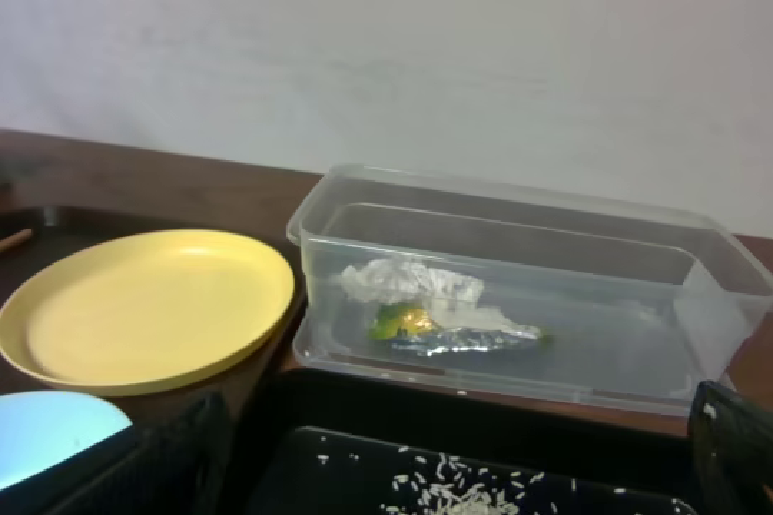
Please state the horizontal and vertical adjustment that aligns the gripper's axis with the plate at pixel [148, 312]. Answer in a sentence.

Go 0.228 m to the left and 0.111 m down.

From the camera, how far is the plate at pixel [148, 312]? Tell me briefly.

Somewhere near 0.344 m.

